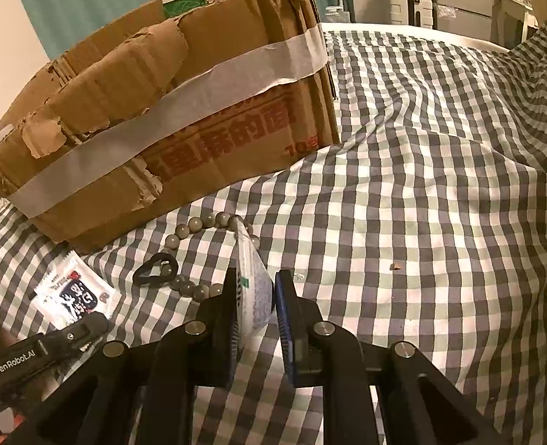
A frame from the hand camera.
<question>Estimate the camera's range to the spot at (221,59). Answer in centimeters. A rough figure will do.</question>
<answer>about 12 cm</answer>
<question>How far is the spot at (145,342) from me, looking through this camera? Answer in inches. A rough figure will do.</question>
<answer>about 6 in</answer>
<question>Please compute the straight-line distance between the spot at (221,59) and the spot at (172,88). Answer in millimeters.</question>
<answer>about 30 mm</answer>
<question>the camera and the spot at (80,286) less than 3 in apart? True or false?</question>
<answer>false</answer>
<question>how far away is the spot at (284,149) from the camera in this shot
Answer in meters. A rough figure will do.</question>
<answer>about 0.20 m</answer>
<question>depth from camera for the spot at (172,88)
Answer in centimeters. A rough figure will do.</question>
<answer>about 12 cm</answer>
